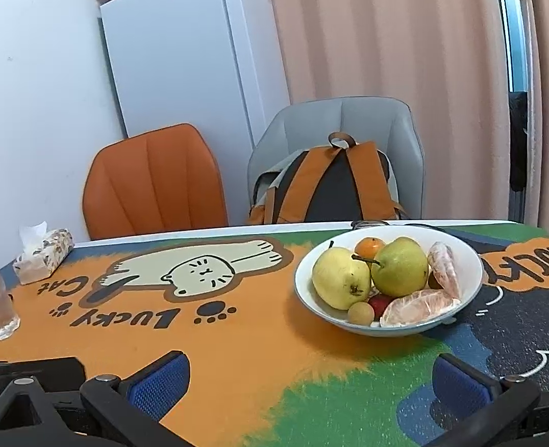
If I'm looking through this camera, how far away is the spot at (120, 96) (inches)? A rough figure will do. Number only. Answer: 50
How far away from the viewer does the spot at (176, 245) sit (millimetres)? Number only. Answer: 671
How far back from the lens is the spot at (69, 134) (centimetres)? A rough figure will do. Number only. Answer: 110
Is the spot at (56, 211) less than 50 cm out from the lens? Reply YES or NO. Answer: NO
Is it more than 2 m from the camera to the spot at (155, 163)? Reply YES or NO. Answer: NO
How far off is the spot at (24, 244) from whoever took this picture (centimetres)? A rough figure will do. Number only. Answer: 66
